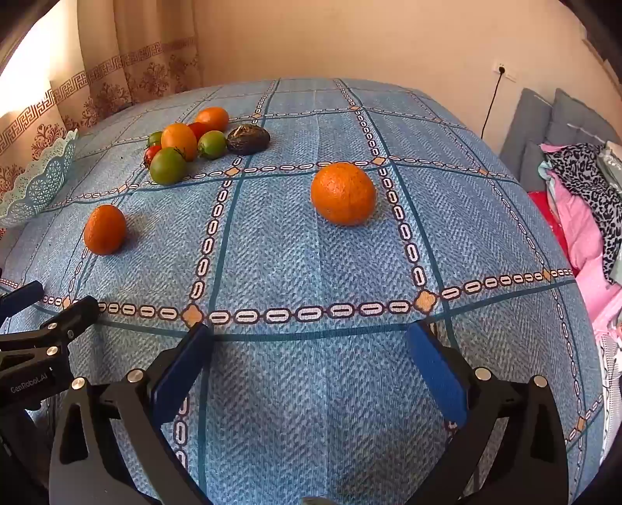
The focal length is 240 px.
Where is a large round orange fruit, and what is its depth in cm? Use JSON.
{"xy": [342, 190], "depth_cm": 12.5}
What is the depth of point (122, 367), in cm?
9.2
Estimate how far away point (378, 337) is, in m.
0.108
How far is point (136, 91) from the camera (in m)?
0.498
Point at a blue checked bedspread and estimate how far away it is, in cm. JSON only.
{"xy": [314, 400], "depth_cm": 9.1}
